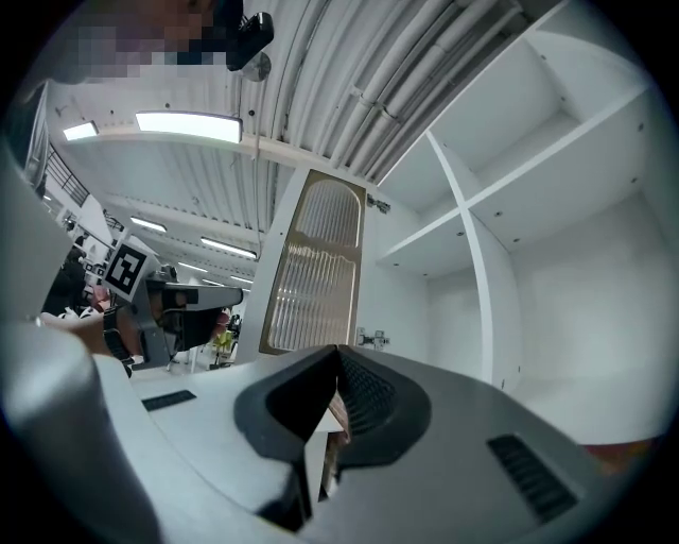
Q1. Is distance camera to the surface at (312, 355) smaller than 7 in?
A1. Yes

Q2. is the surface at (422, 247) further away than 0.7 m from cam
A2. No

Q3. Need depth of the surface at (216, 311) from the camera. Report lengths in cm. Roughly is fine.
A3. The surface at (216, 311) lies at roughly 19 cm from the camera.

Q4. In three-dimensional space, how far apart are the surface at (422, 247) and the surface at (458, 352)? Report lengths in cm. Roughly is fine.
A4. The distance separating the surface at (422, 247) and the surface at (458, 352) is roughly 31 cm.

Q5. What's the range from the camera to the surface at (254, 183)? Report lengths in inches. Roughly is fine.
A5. Looking through the camera, the surface at (254, 183) is about 65 in away.

